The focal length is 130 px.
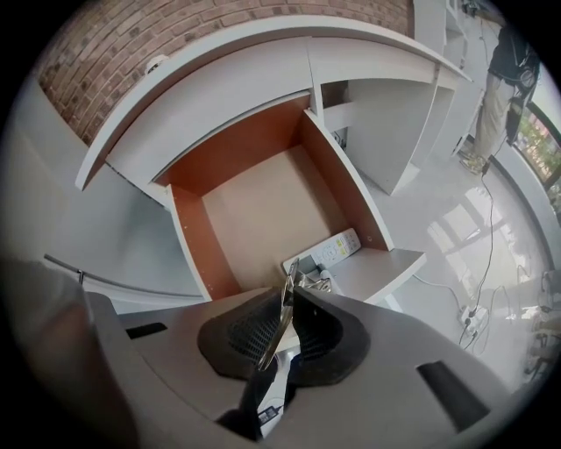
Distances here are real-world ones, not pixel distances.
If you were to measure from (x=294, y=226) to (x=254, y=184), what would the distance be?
12.7 centimetres

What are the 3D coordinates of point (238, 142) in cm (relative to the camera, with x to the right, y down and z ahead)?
(-8.1, -13.7, 19.7)

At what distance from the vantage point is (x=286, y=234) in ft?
0.877

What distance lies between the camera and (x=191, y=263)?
0.565 ft

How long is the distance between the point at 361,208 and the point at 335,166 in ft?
0.268

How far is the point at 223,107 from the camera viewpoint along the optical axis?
0.125 meters

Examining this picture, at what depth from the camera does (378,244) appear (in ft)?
0.614

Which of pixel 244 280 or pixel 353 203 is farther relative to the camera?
pixel 244 280

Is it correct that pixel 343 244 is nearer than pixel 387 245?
No

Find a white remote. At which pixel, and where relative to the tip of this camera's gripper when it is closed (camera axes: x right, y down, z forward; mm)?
(329,250), offset (88, -1, 136)

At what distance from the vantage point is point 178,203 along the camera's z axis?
7.52 inches

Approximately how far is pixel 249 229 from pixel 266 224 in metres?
0.037

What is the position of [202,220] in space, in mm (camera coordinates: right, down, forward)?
(-174, -5, 245)

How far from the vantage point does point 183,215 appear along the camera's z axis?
0.640 feet

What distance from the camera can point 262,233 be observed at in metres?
0.270

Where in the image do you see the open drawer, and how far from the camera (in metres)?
(188, 237), 0.186 metres

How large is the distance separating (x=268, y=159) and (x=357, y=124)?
0.708 metres

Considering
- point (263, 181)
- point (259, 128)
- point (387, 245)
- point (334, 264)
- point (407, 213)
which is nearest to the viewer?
point (387, 245)

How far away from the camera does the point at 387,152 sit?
54.9 cm
